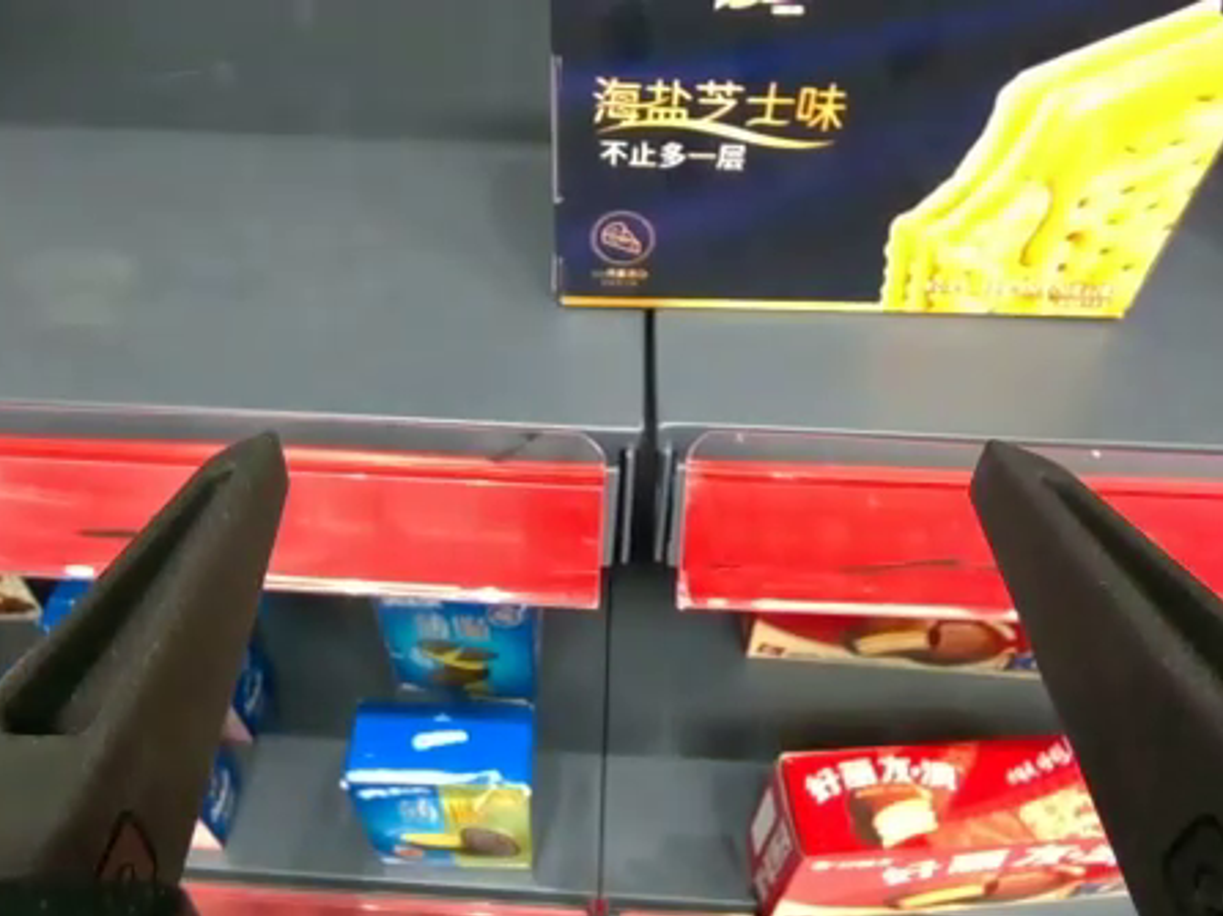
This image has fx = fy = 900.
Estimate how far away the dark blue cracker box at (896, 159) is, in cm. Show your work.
Physical span ≈ 16.5 cm
Opposite edges: (555, 159), (1216, 159)
Apparent span = 1216 - 555 = 661 px
Distance = focal length * physical span / apparent span = 900 * 16.5 / 661 = 22.5 cm
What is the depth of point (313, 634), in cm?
64.7
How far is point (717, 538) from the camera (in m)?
0.236
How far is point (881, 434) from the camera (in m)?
0.231
